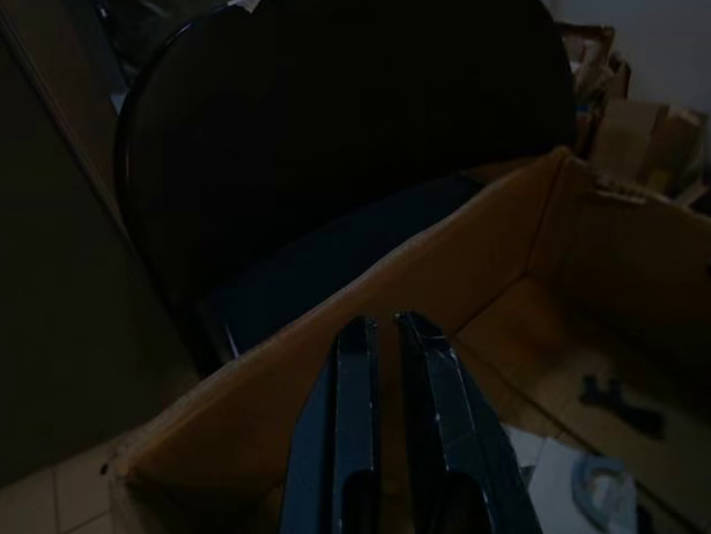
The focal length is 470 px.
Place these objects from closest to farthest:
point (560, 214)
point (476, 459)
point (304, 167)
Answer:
1. point (476, 459)
2. point (304, 167)
3. point (560, 214)

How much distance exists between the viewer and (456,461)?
2.53 inches

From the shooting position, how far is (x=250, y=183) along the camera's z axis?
35.4 centimetres

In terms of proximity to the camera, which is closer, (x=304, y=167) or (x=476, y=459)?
(x=476, y=459)

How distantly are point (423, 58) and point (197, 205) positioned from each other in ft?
0.698

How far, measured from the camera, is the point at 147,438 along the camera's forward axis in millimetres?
267

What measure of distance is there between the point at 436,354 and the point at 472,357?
0.409m

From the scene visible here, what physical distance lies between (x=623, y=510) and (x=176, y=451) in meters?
0.333

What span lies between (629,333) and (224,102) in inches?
17.03

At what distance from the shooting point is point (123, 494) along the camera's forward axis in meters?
0.250

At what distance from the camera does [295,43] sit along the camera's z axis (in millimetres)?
334

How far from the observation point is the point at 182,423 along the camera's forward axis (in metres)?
0.275

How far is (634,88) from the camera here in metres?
1.075

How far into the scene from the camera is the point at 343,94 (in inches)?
14.22

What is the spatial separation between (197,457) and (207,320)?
11.0 cm

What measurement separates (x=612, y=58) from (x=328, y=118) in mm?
973

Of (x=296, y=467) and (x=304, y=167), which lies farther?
(x=304, y=167)

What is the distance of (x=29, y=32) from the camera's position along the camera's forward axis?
43.5 cm

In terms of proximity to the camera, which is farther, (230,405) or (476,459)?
(230,405)

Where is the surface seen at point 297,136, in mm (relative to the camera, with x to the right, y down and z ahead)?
(-44, -99, 358)

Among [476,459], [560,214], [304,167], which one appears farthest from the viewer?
[560,214]

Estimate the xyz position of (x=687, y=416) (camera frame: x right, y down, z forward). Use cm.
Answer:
(29.8, 13.5, 42.1)

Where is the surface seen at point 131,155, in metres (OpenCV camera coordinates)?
(-0.151, -0.075, 0.316)
